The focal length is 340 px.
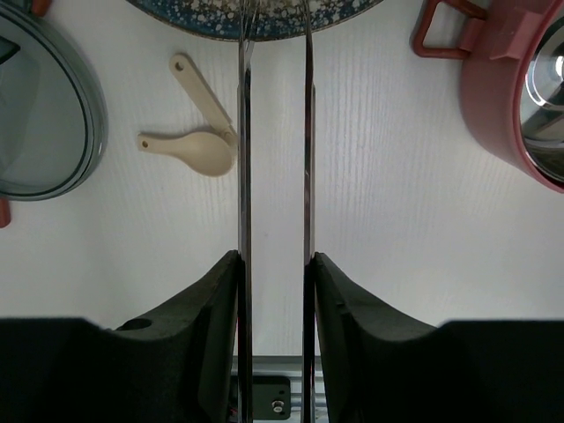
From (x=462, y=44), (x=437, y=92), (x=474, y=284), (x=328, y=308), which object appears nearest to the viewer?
(x=328, y=308)

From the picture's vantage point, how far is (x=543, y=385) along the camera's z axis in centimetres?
3.0

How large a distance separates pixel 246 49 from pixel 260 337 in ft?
0.886

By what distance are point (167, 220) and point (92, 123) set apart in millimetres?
94

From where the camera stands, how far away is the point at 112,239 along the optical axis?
11.96 inches

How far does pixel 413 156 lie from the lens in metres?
0.263

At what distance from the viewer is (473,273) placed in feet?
1.031

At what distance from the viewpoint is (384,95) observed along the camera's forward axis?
24.3cm

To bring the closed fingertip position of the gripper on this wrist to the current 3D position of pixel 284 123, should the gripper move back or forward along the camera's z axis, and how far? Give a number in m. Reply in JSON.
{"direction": "forward", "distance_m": 0.104}

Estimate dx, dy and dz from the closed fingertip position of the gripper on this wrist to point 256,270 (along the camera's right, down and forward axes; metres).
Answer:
(-0.022, 0.031, 0.167)

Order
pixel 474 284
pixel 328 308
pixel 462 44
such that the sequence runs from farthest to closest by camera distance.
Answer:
pixel 474 284, pixel 462 44, pixel 328 308

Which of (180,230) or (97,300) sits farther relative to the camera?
(97,300)

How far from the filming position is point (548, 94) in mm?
239

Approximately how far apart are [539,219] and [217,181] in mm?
272

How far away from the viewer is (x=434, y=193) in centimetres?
27.7

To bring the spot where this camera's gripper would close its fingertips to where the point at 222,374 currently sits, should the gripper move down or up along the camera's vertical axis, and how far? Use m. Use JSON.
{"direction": "down", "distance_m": 0.027}

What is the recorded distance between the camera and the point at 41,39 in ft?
0.710

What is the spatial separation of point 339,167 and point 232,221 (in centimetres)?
10.0

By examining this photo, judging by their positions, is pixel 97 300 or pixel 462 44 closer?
pixel 462 44

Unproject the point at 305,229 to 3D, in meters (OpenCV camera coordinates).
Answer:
(0.019, 0.012, 0.290)

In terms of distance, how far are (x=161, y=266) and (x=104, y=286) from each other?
0.065m

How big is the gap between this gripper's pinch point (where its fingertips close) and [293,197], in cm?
13.6

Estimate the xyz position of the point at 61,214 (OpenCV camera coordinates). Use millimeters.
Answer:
(-191, 0, 293)

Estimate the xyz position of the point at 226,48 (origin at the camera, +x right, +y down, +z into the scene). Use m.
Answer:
(-0.038, -0.112, 0.230)

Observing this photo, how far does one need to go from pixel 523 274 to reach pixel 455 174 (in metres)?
0.130

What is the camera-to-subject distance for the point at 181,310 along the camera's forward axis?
0.082 meters

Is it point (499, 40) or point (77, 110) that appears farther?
point (77, 110)
